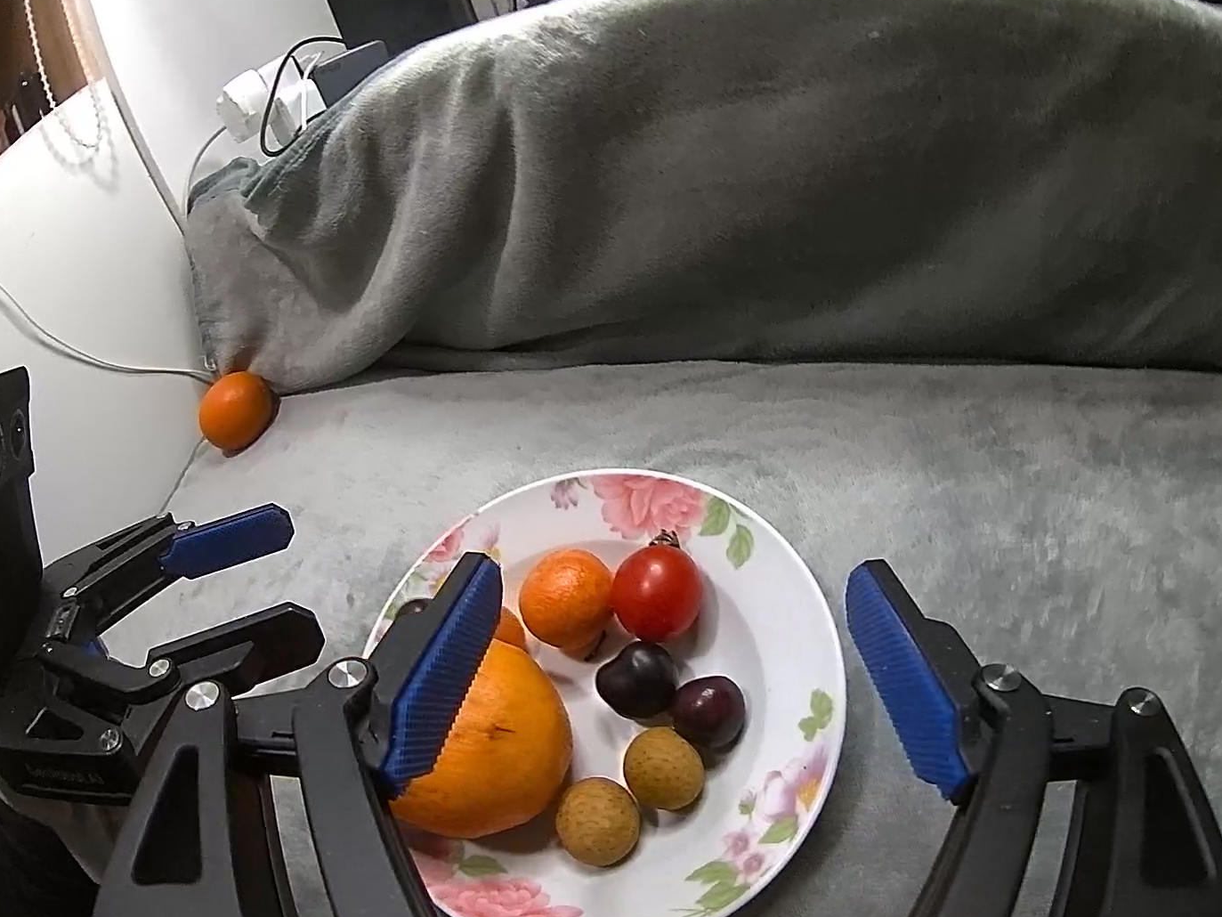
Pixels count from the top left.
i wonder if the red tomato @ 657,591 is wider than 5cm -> no
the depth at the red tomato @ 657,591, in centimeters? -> 17.3cm
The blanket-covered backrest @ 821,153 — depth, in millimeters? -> 198mm
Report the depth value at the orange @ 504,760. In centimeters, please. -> 12.7cm
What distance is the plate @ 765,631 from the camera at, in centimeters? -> 16.8cm
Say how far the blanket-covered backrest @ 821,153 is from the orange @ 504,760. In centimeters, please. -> 24.0cm
